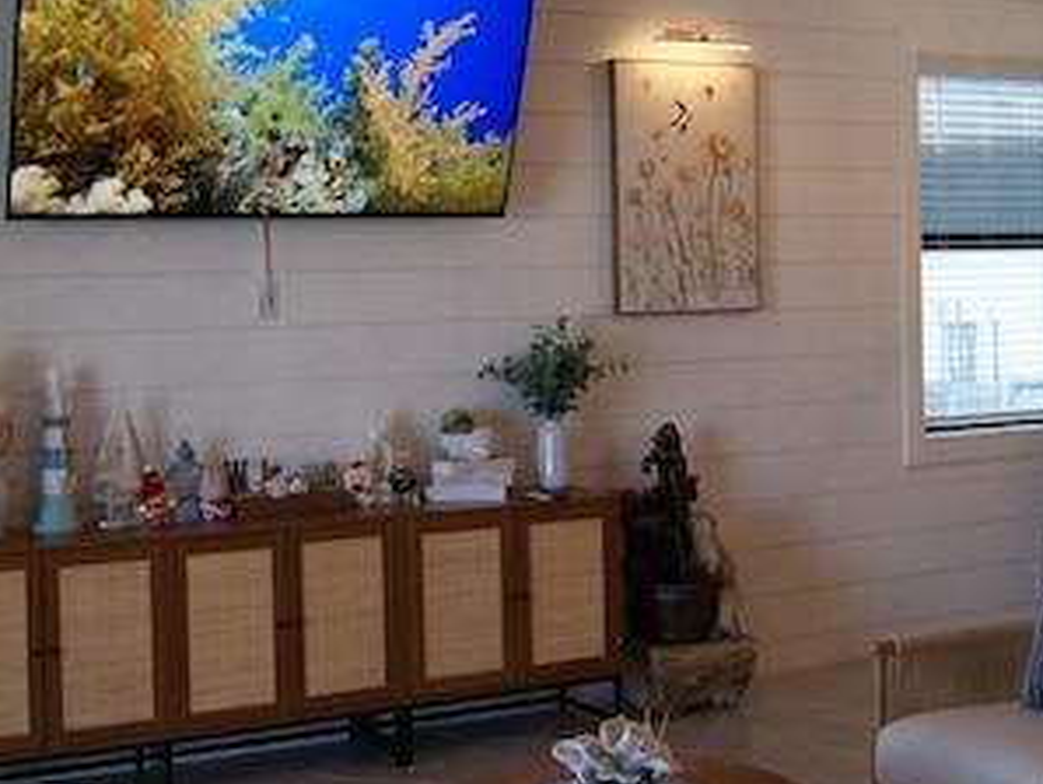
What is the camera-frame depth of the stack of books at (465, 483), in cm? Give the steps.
Opposite edges: (429, 481), (513, 481)
Real span across the line of sight ≈ 26.8 cm
Span in the image = 513 - 429 = 84 px
Focal length ≈ 1690 px
Distance from the camera = focal length * real span / span in the image = 1690 * 26.8 / 84 = 539.2 cm
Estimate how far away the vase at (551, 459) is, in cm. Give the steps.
Opposite edges: (554, 416), (553, 494)
Real span across the line of sight ≈ 26.4 cm
Span in the image = sqrt((554 - 553)^2 + (494 - 416)^2) = 78 px
Distance from the camera = focal length * real span / span in the image = 1690 * 26.4 / 78 = 572.0 cm
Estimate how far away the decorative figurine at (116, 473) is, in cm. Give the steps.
Opposite edges: (126, 408), (109, 525)
Real span across the line of sight ≈ 35.8 cm
Span in the image = sqrt((126 - 109)^2 + (525 - 408)^2) = 118 px
Distance from the camera = focal length * real span / span in the image = 1690 * 35.8 / 118 = 512.7 cm
